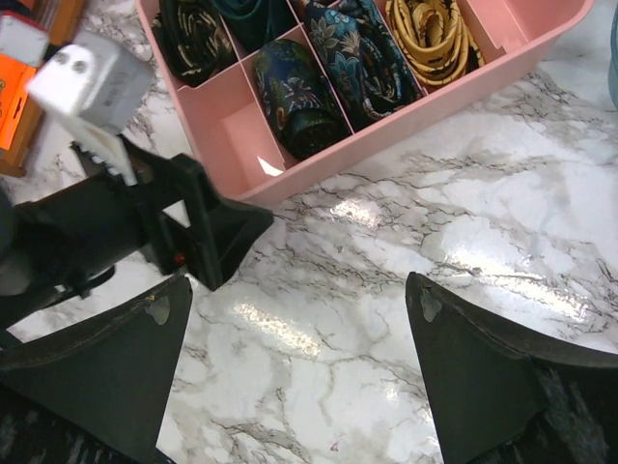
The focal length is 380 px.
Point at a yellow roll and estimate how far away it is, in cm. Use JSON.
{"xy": [436, 43], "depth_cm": 29.0}
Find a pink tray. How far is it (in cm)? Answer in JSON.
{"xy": [252, 169], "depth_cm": 38.4}
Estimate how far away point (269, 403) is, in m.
0.367
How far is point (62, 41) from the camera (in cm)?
44.3
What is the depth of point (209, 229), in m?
0.237
